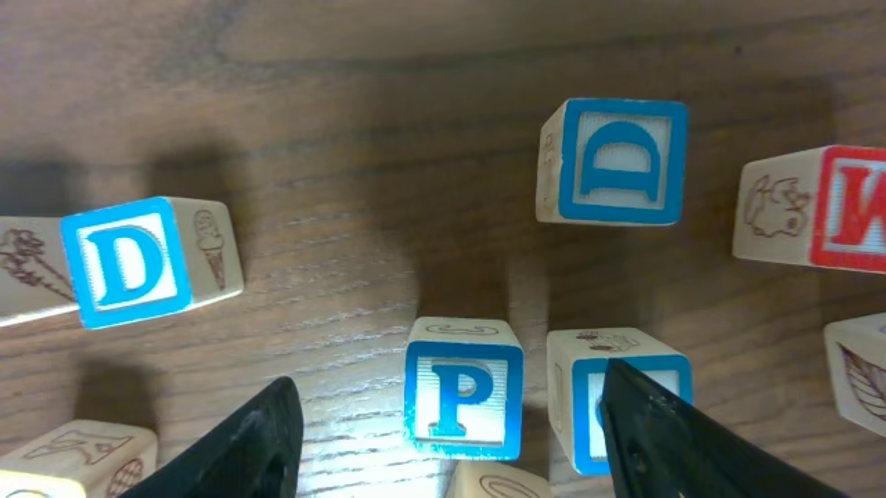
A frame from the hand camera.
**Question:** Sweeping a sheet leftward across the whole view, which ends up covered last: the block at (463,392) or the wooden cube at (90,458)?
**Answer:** the wooden cube

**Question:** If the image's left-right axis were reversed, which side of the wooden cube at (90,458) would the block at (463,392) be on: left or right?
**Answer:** left

